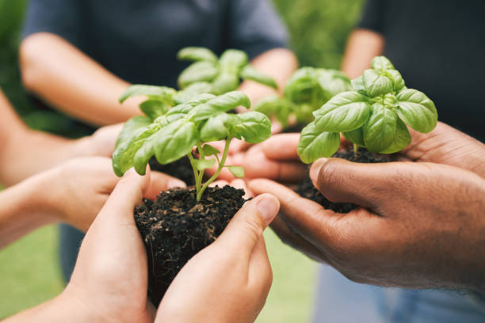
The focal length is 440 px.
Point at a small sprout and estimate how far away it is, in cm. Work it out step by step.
Pixel: (190, 135)
Opposite edges: (114, 153), (268, 119)
Size in the image = √((268 − 114)² + (153 − 119)²) = 158 px
Actual size ≈ 10.9 cm
Depth = focal length × actual size ÷ size in the image = 440 × 10.9 ÷ 158 = 30.4 cm
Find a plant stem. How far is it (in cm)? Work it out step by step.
Pixel: (217, 171)
Opposite edges: (197, 201), (231, 138)
Size in the image = √((231 − 197)² + (201 − 138)²) = 72 px
Actual size ≈ 5.4 cm
Depth = focal length × actual size ÷ size in the image = 440 × 5.4 ÷ 72 = 33.0 cm
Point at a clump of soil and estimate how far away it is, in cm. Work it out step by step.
Pixel: (181, 229)
Opposite edges: (149, 296), (227, 185)
Size in the image = √((227 − 149)² + (296 − 185)²) = 136 px
Actual size ≈ 9.8 cm
Depth = focal length × actual size ÷ size in the image = 440 × 9.8 ÷ 136 = 31.7 cm
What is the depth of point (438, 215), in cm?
31.5
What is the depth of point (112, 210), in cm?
31.9
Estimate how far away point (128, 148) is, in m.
0.312
